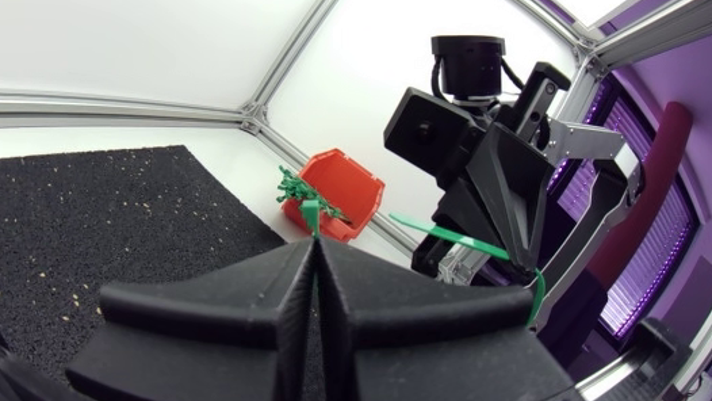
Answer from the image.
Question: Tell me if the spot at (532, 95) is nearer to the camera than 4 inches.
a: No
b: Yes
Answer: a

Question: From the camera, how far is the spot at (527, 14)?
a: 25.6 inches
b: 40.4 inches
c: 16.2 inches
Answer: a

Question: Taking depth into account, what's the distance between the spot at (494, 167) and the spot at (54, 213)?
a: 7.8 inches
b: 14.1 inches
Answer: b

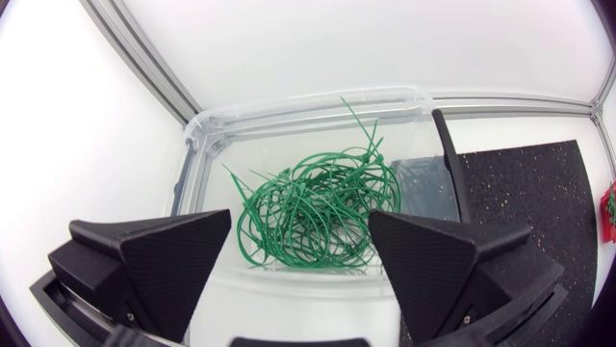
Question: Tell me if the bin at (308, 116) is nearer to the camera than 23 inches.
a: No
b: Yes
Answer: b

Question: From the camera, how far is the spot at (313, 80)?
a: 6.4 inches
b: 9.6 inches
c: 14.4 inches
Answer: c

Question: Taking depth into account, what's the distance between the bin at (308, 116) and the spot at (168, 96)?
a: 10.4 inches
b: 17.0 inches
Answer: a

